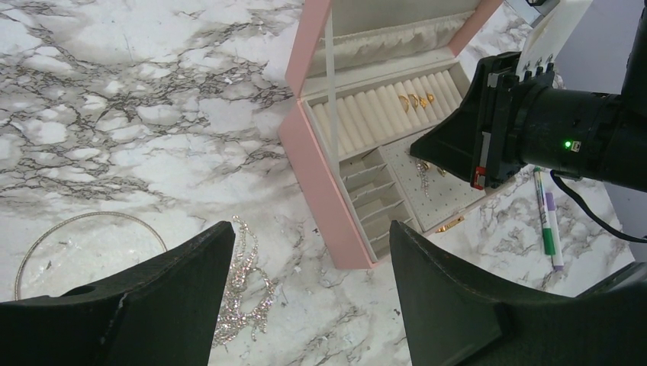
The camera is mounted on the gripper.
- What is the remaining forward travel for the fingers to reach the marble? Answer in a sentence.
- Along the tool axis, the marble sits beyond the tool tip by 20.1 cm.
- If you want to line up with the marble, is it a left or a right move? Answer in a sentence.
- With the gripper as reference, the marble sits to the left.
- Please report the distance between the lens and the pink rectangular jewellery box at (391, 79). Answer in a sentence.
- Measured from the camera, the pink rectangular jewellery box is 35.9 cm away.
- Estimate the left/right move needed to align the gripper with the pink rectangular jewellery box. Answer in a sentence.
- Relative to the jaws, the side-to-side position of the pink rectangular jewellery box is 8.0 cm right.
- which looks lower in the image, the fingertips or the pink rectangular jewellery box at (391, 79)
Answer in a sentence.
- The fingertips are lower in the image.
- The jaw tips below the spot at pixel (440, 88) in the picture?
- Yes.
